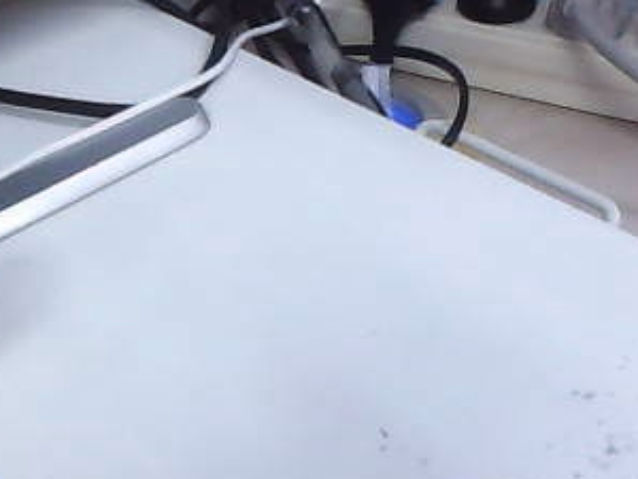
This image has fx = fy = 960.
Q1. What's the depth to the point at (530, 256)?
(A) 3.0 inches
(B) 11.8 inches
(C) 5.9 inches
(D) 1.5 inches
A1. (B) 11.8 inches

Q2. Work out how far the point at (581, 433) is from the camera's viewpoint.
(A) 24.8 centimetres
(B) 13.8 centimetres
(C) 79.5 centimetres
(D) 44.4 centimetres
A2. (A) 24.8 centimetres

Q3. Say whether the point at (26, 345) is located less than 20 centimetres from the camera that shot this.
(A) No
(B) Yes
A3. (A) No

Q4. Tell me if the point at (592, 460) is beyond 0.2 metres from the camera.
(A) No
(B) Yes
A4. (B) Yes

